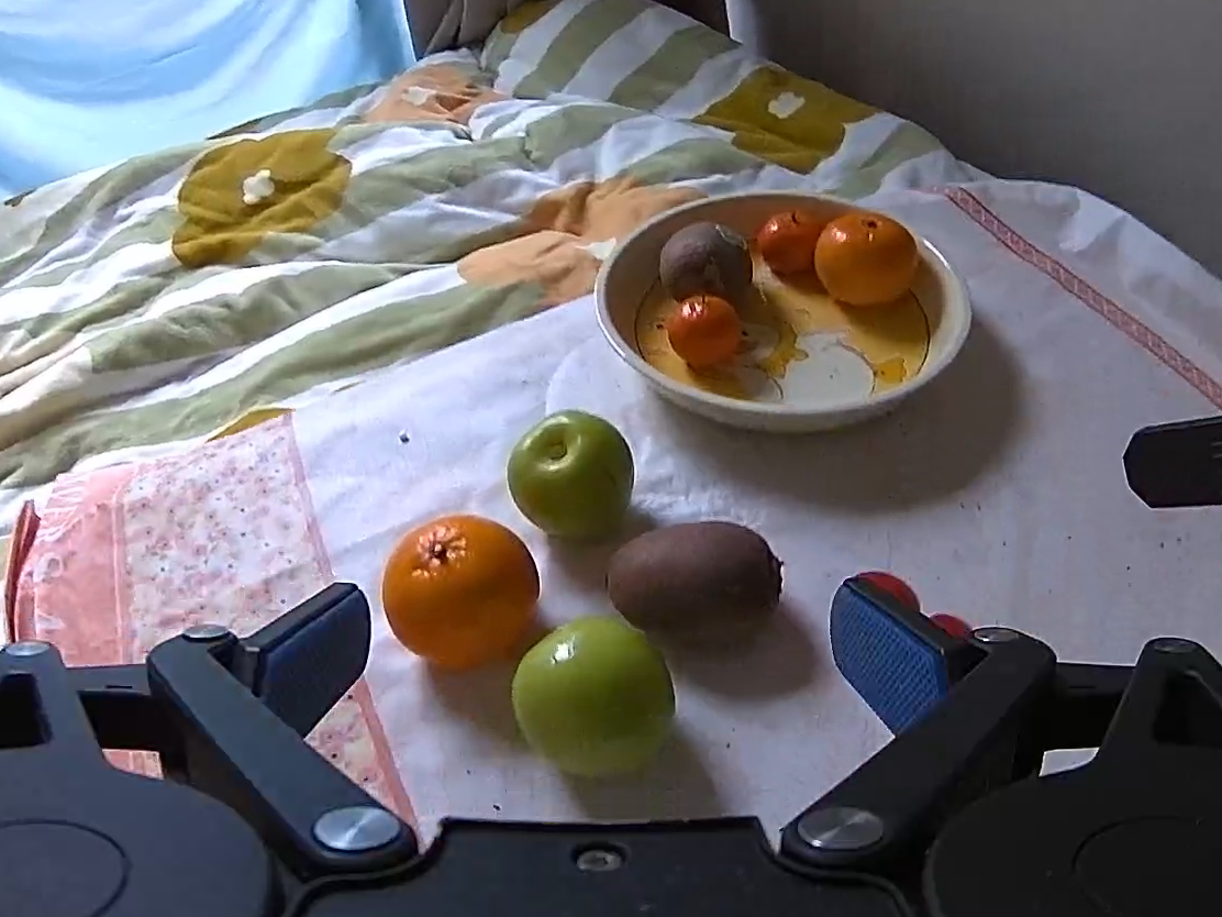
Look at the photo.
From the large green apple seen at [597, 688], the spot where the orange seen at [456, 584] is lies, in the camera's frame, 5 cm to the left, 3 cm up and 4 cm forward.
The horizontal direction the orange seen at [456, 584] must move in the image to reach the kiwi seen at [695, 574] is right.
